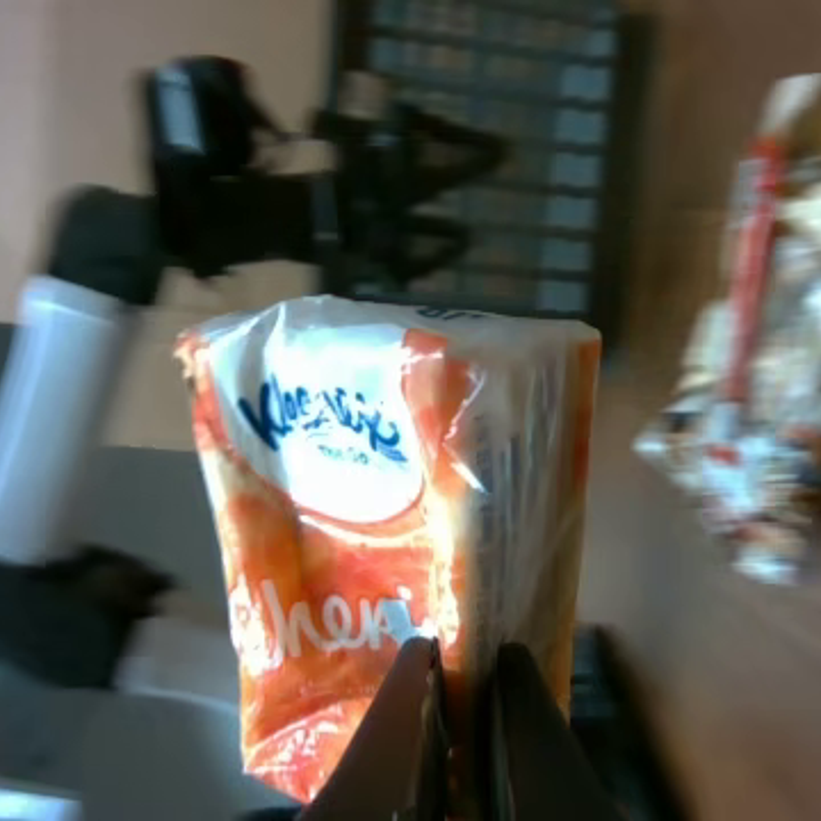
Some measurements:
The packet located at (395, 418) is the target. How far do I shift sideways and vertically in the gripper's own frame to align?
left: 0.4 inches and up: 1.3 inches
